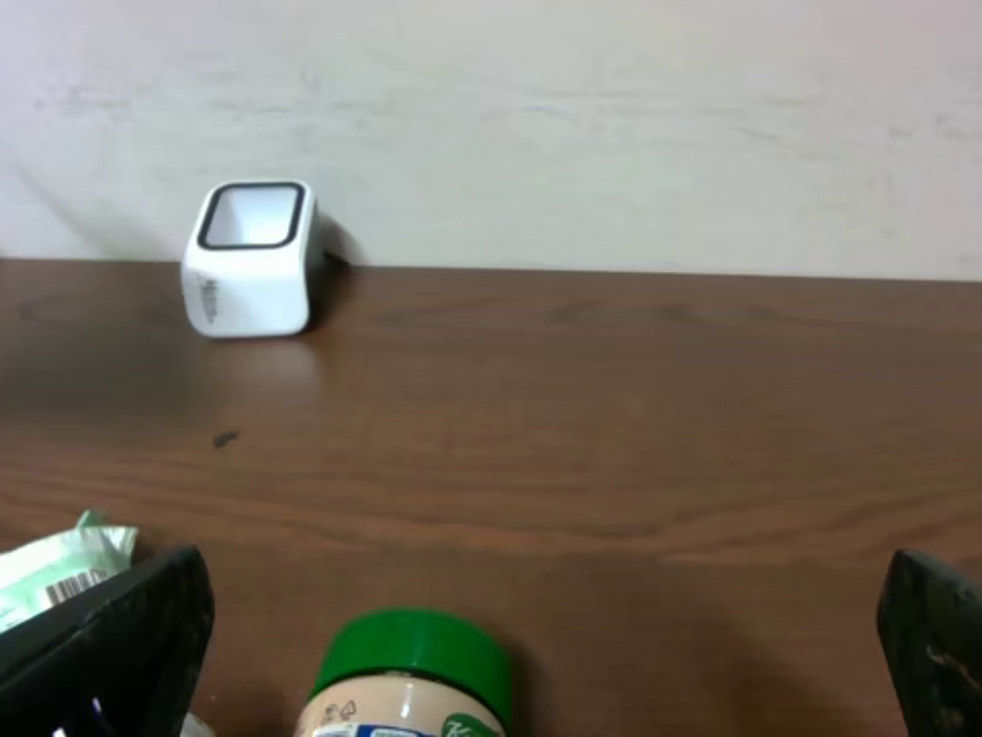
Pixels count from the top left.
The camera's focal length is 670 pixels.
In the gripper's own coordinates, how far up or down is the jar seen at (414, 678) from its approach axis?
93mm down.

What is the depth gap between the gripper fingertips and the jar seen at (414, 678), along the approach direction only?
Roughly 66mm.

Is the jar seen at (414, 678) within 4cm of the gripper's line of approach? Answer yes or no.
No.

